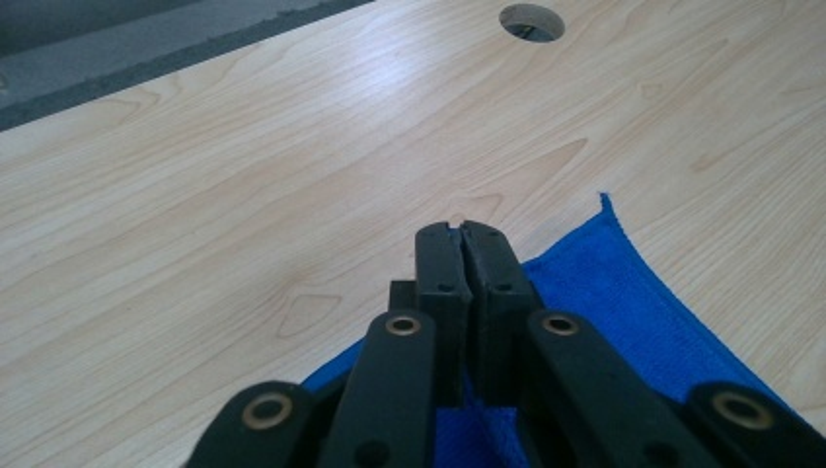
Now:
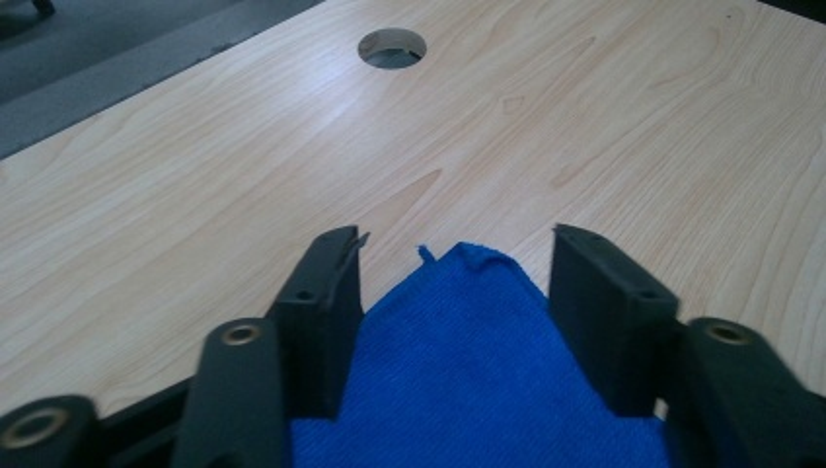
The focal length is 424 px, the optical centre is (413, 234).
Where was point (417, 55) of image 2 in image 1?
[550, 35]
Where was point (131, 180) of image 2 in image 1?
[296, 105]
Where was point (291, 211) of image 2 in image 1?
[449, 154]
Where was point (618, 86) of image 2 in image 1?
[752, 88]
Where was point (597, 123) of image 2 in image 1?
[732, 119]
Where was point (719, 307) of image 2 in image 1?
out of view
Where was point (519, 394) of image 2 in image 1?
[673, 345]
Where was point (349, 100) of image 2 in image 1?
[495, 63]
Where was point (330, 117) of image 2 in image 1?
[478, 76]
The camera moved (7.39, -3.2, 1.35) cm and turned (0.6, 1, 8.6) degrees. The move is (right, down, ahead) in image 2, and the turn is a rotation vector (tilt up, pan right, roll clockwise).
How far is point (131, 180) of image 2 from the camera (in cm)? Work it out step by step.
Same point in image 1: (296, 105)
Lens distortion: small
With the camera's turn undone = (296, 105) rotated by (-0.6, -1, -8.6) degrees = (271, 129)
Parallax in x = 271 − 131 = 140 px
Pixels from centre = 271 − 413 = -142 px
Depth = (focal length × move right − pixels from centre × move ahead) ÷ parallax = (424 × 7.39 − (-142) × 1.35) ÷ 140 = (3133.36 − (-191.7)) ÷ 140 = 3325.06 ÷ 140 = 23.8 cm
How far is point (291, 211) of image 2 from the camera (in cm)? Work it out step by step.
Same point in image 1: (449, 154)
Lens distortion: small
With the camera's turn undone = (449, 154) rotated by (-0.6, -1, -8.6) degrees = (430, 155)
Parallax in x = 430 − 291 = 139 px
Pixels from centre = 430 − 413 = 17 px
Depth = (focal length × move right − pixels from centre × move ahead) ÷ parallax = (424 × 7.39 − 17 × 1.35) ÷ 139 = (3133.36 − 22.95) ÷ 139 = 3110.41 ÷ 139 = 22.4 cm
